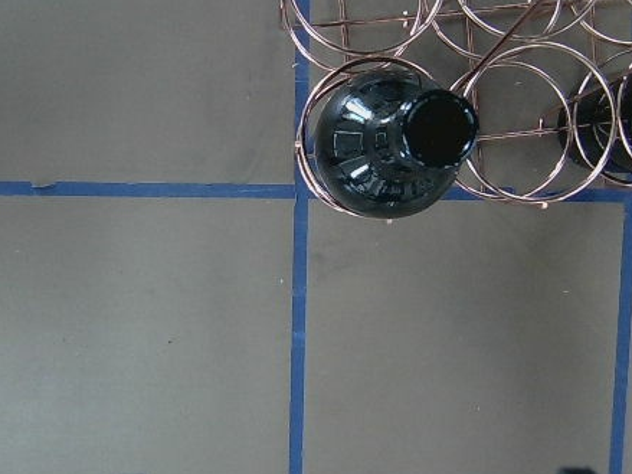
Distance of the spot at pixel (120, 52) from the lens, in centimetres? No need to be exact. about 46 centimetres
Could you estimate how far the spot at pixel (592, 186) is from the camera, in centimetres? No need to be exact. about 48 centimetres
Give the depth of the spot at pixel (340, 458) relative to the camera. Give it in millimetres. about 488 millimetres
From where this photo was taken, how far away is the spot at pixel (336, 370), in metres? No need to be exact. about 0.48 metres
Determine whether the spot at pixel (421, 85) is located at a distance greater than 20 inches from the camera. no
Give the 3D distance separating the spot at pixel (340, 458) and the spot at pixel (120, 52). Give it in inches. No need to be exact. about 13 inches
